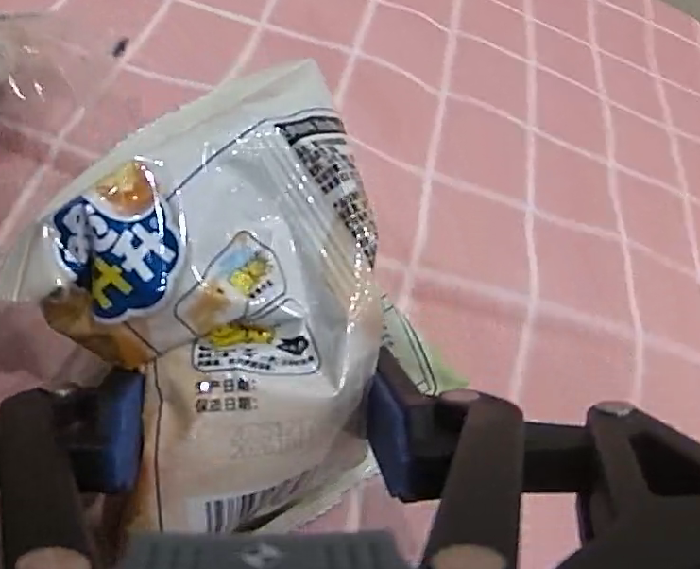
Prompt: Is the point at x=172, y=242 less than 0.2 metres away from where the picture was taken?
Response: yes

Prompt: Which of the two, the point at x=542, y=307 or the point at x=474, y=34, is further from the camera?
Response: My answer is the point at x=474, y=34.

Prompt: the depth at the point at x=76, y=103? No need to be exact.
Response: Estimated at 0.21 metres.

Prompt: Is the point at x=271, y=489 out past 0.2 metres from the camera?
Response: no

Prompt: How far does the point at x=424, y=284 lie from the point of view of this shot? No need to be exact.
Response: Depth: 0.21 metres.

